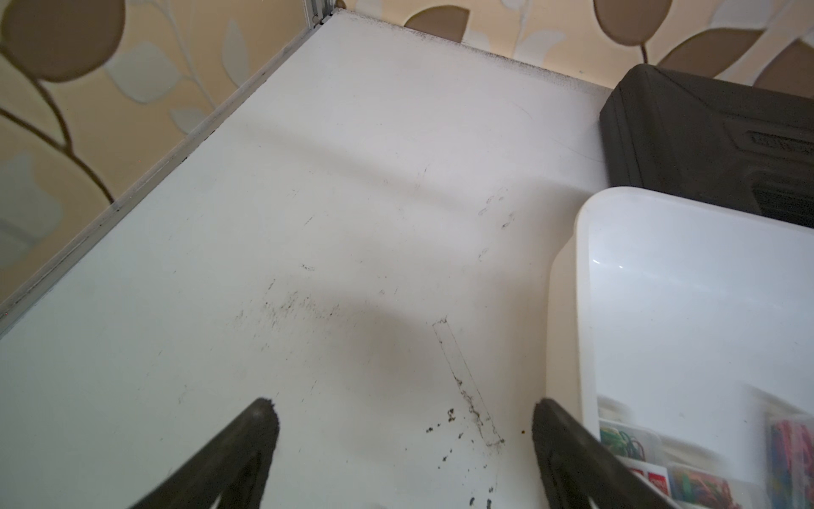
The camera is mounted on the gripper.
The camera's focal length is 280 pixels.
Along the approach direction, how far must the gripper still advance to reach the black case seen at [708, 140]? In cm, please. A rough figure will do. 20 centimeters
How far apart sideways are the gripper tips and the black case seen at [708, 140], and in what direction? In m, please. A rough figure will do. Right by 0.26 meters
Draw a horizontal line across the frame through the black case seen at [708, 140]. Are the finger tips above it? No
